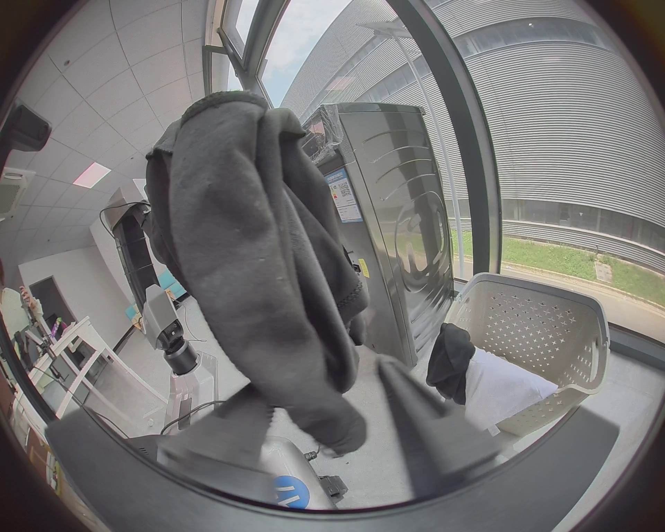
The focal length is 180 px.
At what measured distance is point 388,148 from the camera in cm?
35.1

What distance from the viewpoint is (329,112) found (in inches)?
10.36

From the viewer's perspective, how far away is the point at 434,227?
504 millimetres

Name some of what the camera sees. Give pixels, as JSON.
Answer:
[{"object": "stand", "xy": [169, 338]}, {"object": "white laundry basket", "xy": [547, 326]}, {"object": "white cloth", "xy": [502, 387]}]

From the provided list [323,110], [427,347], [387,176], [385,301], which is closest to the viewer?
[323,110]

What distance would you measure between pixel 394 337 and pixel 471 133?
2.106 ft

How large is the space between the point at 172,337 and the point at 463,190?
0.978 metres

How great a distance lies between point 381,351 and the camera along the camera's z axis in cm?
65.8

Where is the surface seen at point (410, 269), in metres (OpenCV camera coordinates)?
(0.210, 0.009, 0.456)

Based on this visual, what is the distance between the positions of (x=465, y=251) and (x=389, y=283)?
1.755ft

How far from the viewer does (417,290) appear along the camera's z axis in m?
0.492

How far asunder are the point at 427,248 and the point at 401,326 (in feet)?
0.782

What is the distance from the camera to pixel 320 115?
266 millimetres

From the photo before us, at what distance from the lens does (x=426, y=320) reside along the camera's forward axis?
0.563m

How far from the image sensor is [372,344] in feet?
2.285

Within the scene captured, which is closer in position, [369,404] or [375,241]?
[375,241]

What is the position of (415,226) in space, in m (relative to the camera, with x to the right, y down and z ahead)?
(0.219, -0.104, 0.441)

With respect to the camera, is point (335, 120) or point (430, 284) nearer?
point (335, 120)
